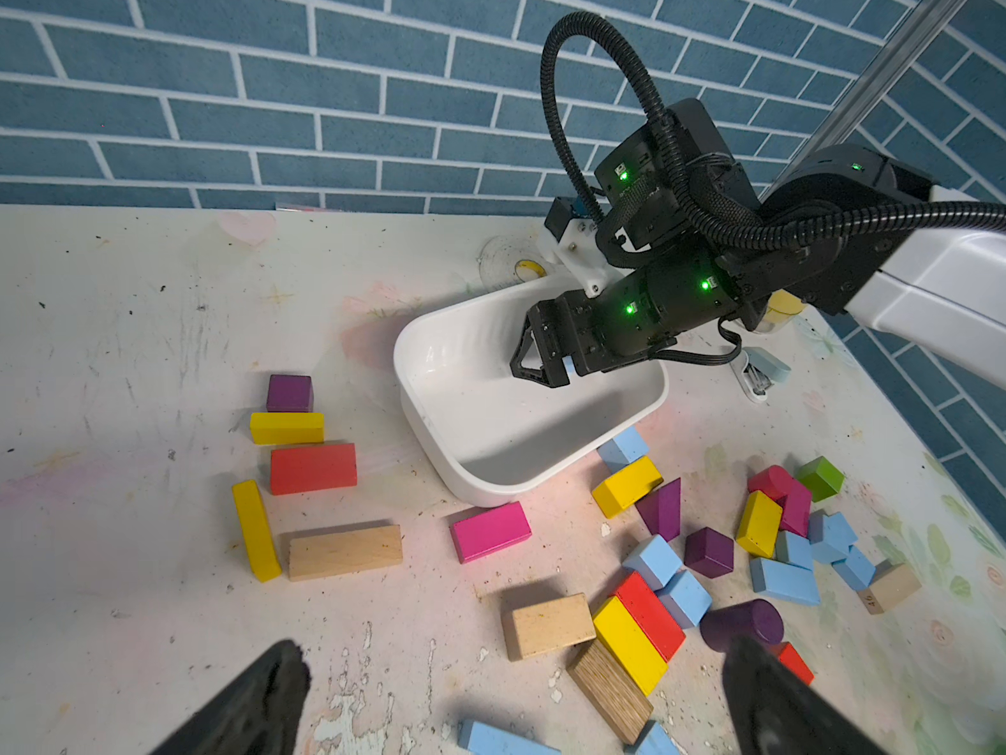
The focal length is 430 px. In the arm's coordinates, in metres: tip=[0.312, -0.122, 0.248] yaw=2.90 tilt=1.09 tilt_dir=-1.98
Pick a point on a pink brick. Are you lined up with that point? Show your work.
Pink brick: pixel (494, 530)
Spot straight below the gripper: (404, 688)
Error right in the picture ≈ 0.054 m
Error up in the picture ≈ 0.098 m
Picture right, in the arm's axes = (cos(yaw), sin(yaw)) = (cos(2.90), sin(2.90)) = (-0.971, 0.239)
Picture up, in the arm's axes = (-sin(yaw), cos(yaw)) = (-0.239, -0.971)
Move = error right × picture right + error up × picture up = 0.054 × (-0.971, 0.239) + 0.098 × (-0.239, -0.971) = (-0.076, -0.082) m
Goal = tip + move = (0.312, -0.122) + (-0.076, -0.082) = (0.236, -0.204) m
Distance to move = √((-0.076)² + (-0.082)²) = 0.112 m
Lined up (within 0.02 m)? 0.112 ≥ 0.02, so no
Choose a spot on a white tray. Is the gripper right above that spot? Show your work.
White tray: pixel (502, 431)
Spot straight below the gripper: (404, 688)
Error right in the picture ≈ 0.063 m
Error up in the picture ≈ 0.188 m
Picture right, in the arm's axes = (cos(yaw), sin(yaw)) = (cos(2.90), sin(2.90)) = (-0.971, 0.239)
Picture up, in the arm's axes = (-sin(yaw), cos(yaw)) = (-0.239, -0.971)
Move = error right × picture right + error up × picture up = 0.063 × (-0.971, 0.239) + 0.188 × (-0.239, -0.971) = (-0.106, -0.167) m
Goal = tip + move = (0.312, -0.122) + (-0.106, -0.167) = (0.206, -0.289) m
Distance to move = √((-0.106)² + (-0.167)²) = 0.198 m
Lined up (within 0.02 m)? 0.198 ≥ 0.02, so no
